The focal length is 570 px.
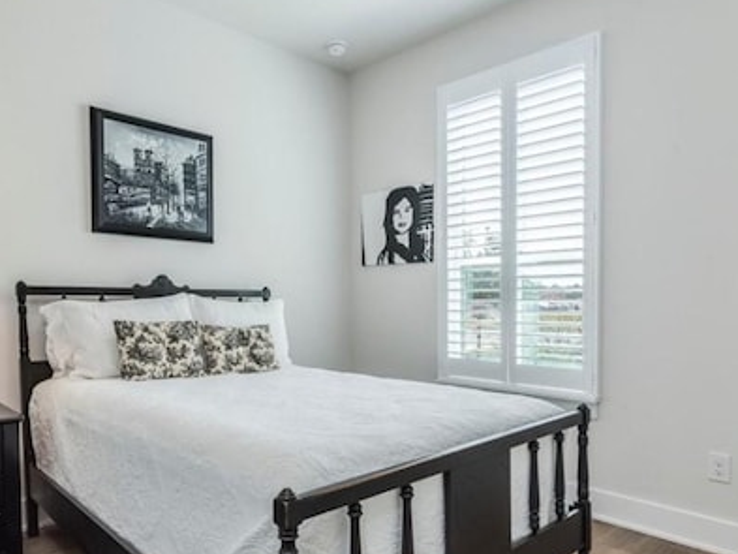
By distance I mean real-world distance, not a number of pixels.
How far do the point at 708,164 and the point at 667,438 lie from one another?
50.4 inches

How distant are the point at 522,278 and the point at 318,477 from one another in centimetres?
226

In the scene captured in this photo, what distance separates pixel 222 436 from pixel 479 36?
9.78 feet

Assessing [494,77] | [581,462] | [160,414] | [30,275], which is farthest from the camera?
[494,77]

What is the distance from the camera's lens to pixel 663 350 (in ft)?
9.44

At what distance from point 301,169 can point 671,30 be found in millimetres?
2251

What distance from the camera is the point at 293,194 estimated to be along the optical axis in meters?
3.96

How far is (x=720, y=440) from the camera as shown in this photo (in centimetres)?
272

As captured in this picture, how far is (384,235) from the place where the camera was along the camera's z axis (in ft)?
13.4

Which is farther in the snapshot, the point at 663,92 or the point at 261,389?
the point at 663,92

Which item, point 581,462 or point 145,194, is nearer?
point 581,462

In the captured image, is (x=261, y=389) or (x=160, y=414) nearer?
(x=160, y=414)

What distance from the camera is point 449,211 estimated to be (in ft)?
12.0

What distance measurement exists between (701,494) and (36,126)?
359cm

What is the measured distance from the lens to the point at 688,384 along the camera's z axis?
9.20 feet

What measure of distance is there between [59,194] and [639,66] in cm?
295

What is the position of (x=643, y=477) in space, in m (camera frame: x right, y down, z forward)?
(1.32, 0.98, 2.93)

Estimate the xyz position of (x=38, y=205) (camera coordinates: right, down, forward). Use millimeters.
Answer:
(-1647, -355, 2699)

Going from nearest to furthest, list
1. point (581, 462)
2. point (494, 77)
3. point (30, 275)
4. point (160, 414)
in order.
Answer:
point (160, 414), point (581, 462), point (30, 275), point (494, 77)

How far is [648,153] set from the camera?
293 cm

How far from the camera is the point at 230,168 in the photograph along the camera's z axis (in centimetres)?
357

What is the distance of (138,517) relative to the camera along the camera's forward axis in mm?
1689

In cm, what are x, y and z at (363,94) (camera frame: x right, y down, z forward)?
(-6, -135, 428)
